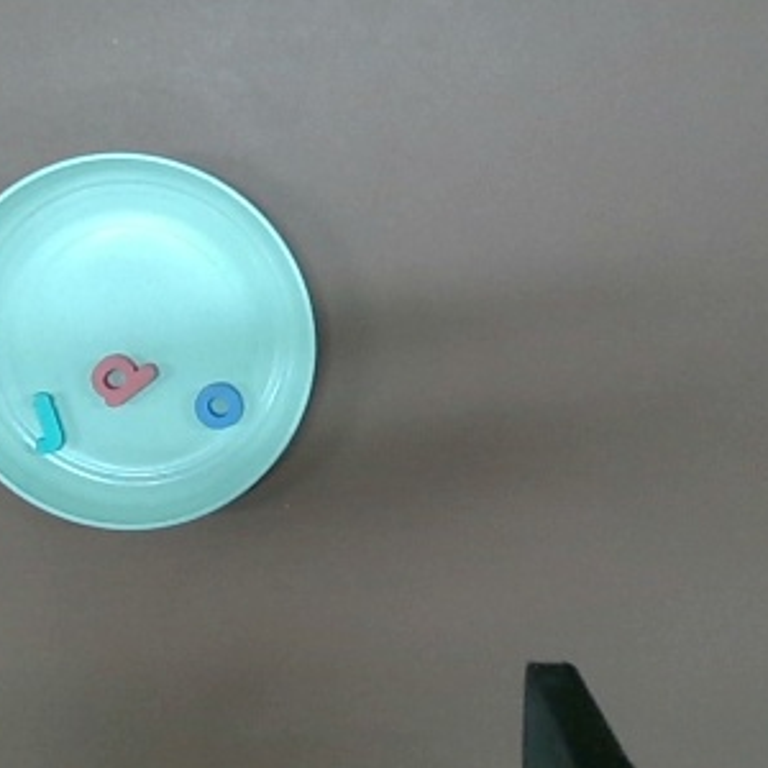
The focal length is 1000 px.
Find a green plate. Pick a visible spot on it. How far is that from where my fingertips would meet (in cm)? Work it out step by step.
Where the fingertips would meet: pixel (234, 685), depth ~ 16.4 cm
Green plate: pixel (131, 259), depth ~ 52.7 cm
Forward = object depth - fingertip depth = 52.7 - 16.4 = 36.3 cm
Right of the fingertips ~ -7.7 cm
Down from the fingertips ~ -8.9 cm
Total distance = sqrt(forward**2 + right**2 + down**2) = sqrt(36.3**2 + (-7.7)**2 + (-8.9)**2) = 38.2 cm
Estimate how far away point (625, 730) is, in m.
0.566
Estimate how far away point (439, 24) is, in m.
0.511
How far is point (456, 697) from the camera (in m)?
0.565
